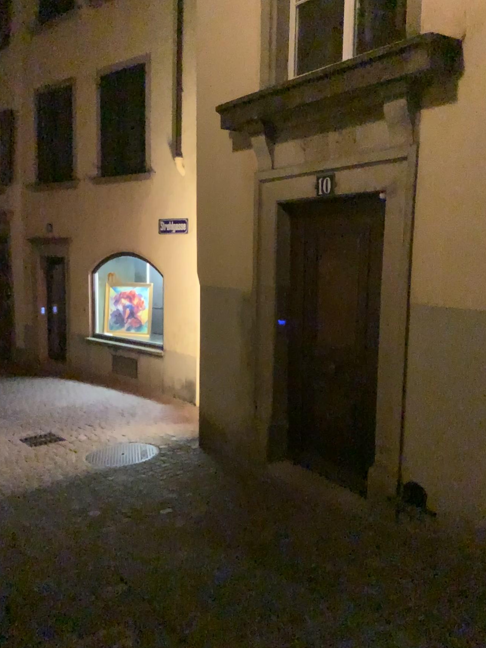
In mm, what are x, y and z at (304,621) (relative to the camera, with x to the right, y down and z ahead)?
(299, 1448, 2917)

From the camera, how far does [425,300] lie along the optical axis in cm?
388

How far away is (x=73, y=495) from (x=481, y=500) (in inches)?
118

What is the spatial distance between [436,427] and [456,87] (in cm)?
209

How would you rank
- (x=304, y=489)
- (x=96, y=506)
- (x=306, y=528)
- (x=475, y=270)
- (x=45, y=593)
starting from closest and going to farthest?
1. (x=45, y=593)
2. (x=475, y=270)
3. (x=306, y=528)
4. (x=96, y=506)
5. (x=304, y=489)

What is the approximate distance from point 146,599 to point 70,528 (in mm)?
1150

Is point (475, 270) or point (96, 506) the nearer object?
point (475, 270)

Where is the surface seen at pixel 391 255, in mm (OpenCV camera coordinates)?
(1018, -466, 4107)

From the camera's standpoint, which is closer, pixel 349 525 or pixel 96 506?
pixel 349 525

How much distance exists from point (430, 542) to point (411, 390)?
0.96 m

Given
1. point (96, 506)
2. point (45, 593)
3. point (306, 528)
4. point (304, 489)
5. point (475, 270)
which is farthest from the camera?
point (304, 489)

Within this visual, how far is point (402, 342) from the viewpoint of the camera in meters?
4.06

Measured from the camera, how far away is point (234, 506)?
4499 millimetres

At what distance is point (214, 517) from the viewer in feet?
14.1

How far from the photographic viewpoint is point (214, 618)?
9.68 feet

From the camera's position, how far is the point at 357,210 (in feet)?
14.8

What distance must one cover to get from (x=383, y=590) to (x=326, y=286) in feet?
7.82

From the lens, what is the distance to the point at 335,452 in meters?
4.94

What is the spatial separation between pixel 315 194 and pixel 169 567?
9.51 ft

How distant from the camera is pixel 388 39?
4068 mm

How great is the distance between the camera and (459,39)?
11.6 ft

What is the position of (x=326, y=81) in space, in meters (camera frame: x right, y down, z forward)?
(0.58, -1.68, 4.16)
